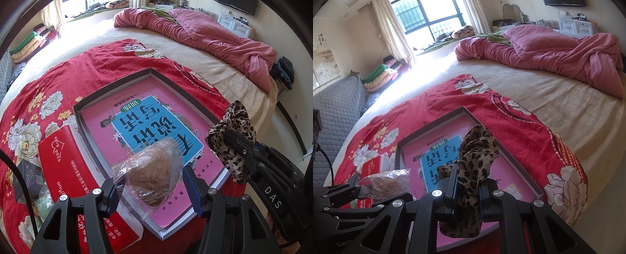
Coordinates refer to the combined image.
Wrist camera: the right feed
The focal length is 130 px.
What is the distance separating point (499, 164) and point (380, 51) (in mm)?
3045

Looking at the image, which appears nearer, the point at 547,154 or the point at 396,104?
the point at 547,154

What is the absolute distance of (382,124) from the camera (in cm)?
56.0

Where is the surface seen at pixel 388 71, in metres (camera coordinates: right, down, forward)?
(-1.194, -0.847, 1.549)

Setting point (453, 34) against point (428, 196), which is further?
point (453, 34)

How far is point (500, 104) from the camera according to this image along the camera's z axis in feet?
1.117

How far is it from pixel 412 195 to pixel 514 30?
114.9 centimetres

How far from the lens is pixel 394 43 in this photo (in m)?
1.878

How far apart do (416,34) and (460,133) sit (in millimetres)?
3607

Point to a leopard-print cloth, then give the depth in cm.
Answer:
(476, 158), 10.0 cm

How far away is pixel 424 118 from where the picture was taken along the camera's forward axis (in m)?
0.446

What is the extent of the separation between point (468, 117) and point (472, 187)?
279 millimetres

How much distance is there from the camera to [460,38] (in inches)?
96.53

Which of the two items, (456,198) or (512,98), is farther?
(512,98)

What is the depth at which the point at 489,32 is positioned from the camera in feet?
7.832

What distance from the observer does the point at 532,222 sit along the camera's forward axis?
0.171ft

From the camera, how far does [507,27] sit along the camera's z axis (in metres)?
2.019

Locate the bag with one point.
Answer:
(391, 182)

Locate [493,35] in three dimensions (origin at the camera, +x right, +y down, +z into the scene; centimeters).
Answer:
(20.3, -77.0, 88.0)
